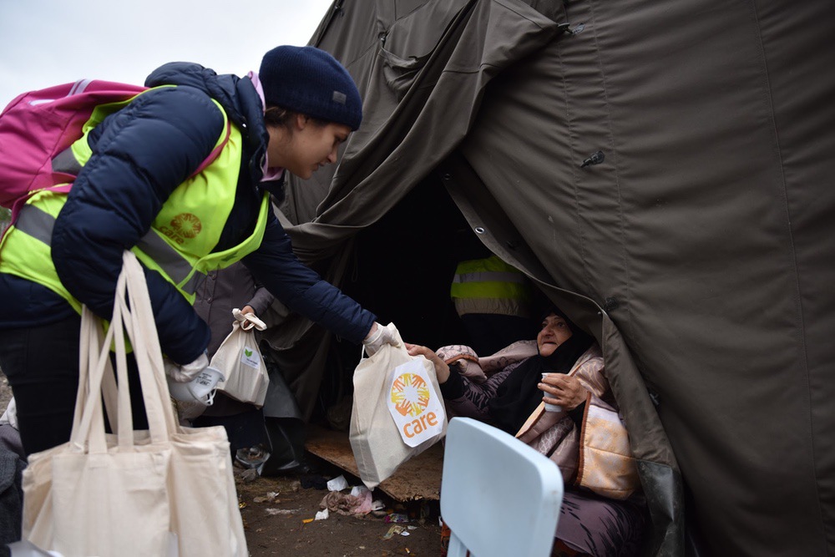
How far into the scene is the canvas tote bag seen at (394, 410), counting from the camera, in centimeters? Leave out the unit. 189.3
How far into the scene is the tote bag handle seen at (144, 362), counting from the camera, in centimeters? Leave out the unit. 115.1
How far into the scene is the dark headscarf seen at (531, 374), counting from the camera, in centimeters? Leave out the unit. 209.4
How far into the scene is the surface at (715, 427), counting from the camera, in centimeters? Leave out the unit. 154.6
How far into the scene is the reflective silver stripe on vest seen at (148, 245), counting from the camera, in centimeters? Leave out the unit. 123.1
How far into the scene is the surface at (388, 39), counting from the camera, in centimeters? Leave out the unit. 248.7
